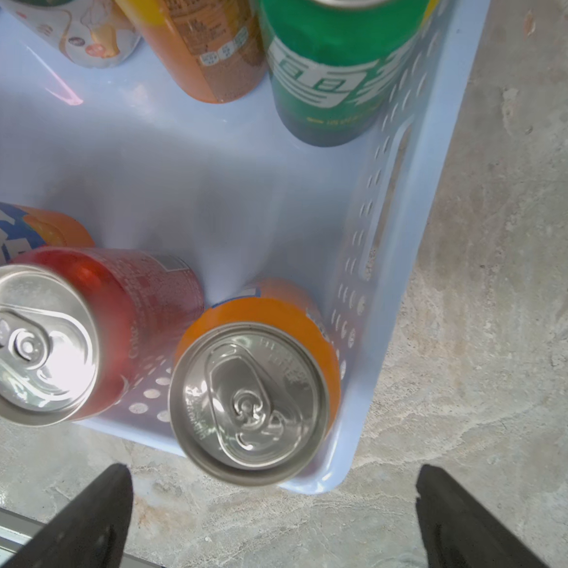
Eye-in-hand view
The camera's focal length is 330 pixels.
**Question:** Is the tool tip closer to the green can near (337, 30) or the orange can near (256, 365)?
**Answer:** The orange can

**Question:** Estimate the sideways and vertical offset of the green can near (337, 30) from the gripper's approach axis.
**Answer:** Right: 18 mm; up: 110 mm

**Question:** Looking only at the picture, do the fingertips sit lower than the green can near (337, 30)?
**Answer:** Yes

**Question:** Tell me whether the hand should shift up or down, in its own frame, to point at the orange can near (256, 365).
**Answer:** Up

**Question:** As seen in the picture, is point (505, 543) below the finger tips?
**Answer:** Yes

